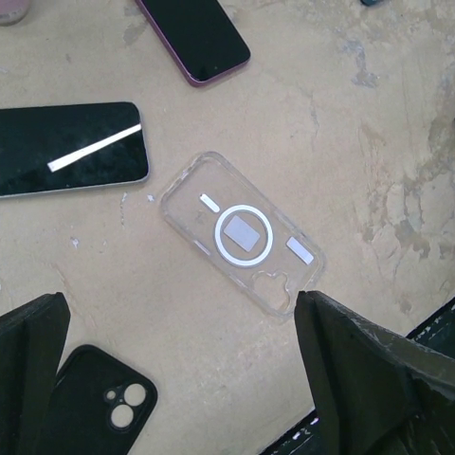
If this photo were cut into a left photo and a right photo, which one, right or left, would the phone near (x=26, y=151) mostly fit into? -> left
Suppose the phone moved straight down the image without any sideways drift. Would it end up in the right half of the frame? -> no
